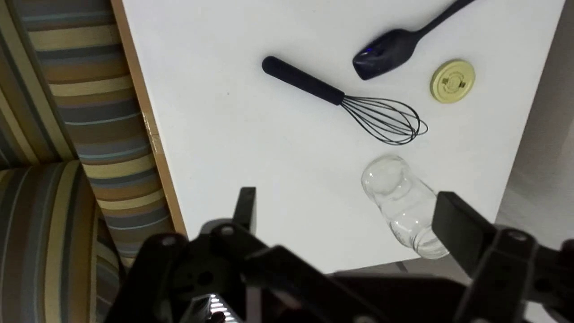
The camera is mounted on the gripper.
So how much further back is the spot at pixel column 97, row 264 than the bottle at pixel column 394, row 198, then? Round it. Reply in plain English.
In this image, the spot at pixel column 97, row 264 is behind the bottle at pixel column 394, row 198 by roughly 12 cm.
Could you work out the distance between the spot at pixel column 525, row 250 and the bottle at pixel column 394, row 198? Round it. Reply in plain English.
Measured in 3D, the distance from the spot at pixel column 525, row 250 to the bottle at pixel column 394, row 198 is 38 cm.
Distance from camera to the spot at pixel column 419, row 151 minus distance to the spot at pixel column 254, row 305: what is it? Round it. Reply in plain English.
The camera's distance to the spot at pixel column 419, row 151 is greater than its distance to the spot at pixel column 254, row 305 by 46 cm.
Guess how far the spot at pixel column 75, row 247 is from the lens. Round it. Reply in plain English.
The spot at pixel column 75, row 247 appears at a camera distance of 59 cm.
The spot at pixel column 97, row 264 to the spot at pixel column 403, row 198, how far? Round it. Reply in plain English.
The distance from the spot at pixel column 97, row 264 to the spot at pixel column 403, row 198 is 55 cm.
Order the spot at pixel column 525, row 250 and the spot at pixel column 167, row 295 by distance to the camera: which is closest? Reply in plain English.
Between the spot at pixel column 167, row 295 and the spot at pixel column 525, row 250, the nearer to the camera turns out to be the spot at pixel column 167, row 295.
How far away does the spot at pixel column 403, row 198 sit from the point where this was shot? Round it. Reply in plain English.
The spot at pixel column 403, row 198 lies at roughly 46 cm from the camera.
